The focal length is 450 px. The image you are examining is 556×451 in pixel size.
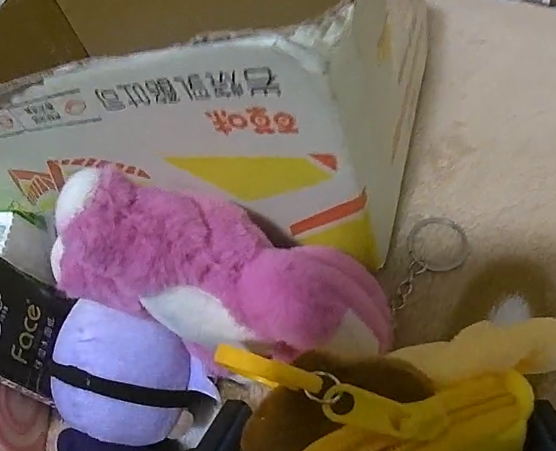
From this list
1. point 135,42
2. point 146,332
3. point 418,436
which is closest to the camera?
point 418,436

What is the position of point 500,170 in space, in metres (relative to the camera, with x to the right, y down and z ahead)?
(0.098, -0.027, 0.186)

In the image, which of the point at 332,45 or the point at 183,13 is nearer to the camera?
the point at 332,45

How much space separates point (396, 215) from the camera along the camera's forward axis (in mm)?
190

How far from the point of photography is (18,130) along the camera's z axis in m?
0.151

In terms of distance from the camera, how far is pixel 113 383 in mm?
142

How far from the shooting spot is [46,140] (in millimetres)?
153

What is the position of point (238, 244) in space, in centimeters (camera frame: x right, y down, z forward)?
(-1.1, 0.5, 12.6)

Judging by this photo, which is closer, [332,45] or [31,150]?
[332,45]

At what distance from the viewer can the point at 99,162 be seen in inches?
6.26

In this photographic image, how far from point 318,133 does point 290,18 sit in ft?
0.525

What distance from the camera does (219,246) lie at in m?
0.124

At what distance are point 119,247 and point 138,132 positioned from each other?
0.040 meters

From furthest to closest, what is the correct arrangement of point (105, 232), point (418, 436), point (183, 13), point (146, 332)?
point (183, 13) → point (146, 332) → point (105, 232) → point (418, 436)

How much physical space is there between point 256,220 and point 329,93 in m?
0.073

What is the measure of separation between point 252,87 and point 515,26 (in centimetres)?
22.3

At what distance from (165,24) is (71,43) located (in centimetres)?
8.0

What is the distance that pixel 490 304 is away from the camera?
0.156 metres

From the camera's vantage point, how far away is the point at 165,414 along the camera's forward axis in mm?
149

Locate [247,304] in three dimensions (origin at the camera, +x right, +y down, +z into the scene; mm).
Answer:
(-8, 21, 121)

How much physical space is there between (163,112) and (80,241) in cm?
4.1

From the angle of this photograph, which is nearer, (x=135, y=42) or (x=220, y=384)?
(x=220, y=384)

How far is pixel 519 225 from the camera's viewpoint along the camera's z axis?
16.9cm
